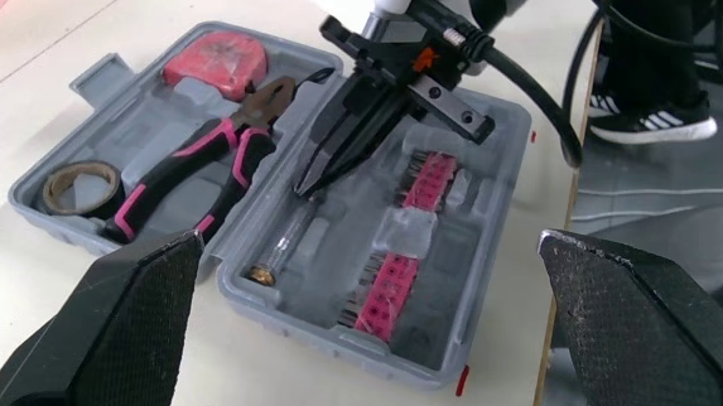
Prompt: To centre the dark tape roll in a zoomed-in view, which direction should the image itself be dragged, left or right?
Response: right

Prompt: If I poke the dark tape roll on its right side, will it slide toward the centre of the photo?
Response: no

